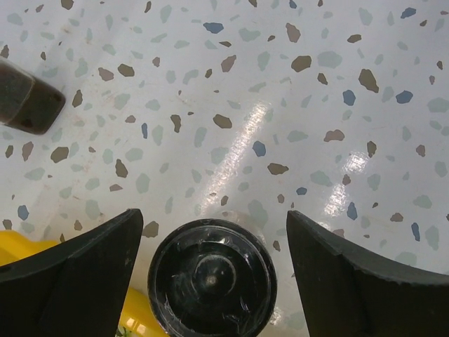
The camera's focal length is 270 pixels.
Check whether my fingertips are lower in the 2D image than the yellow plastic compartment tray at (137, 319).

No.

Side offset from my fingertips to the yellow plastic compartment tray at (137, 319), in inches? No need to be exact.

2 inches left, roughly.

